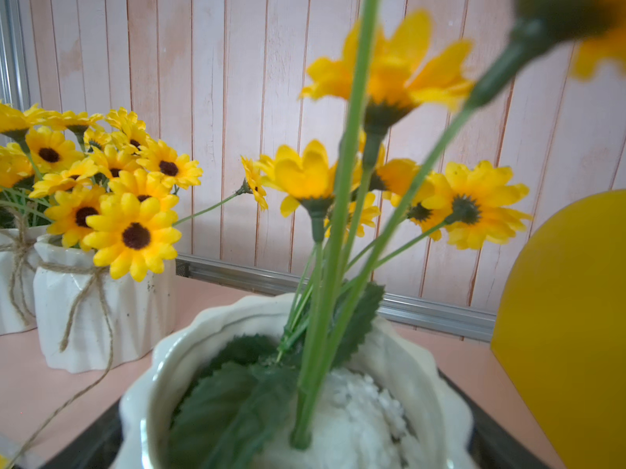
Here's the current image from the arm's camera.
**Question:** how far away is the spot at x=38, y=136 from the camera in this shot
Answer in cm.
**Answer:** About 16.6 cm.

**Question:** How much distance separates the camera from the spot at x=389, y=440 (cm)?
**Answer:** About 7.6 cm.

**Question:** Are the camera and the spot at x=176, y=385 less than 10 cm apart? (Y/N)
**Answer:** Y.

**Question:** Figure out the depth difference between the spot at x=510, y=117 and the closer spot at x=291, y=299
Answer in cm.
**Answer:** About 26.2 cm.

**Question:** Assess if the spot at x=548, y=131 is at a larger distance from the camera than the spot at x=12, y=110. (Y/N)
**Answer:** Y.

**Question:** How much distance lies between the spot at x=510, y=117 and the spot at x=38, y=136, point to point (cm)?
**Answer:** About 49.5 cm.

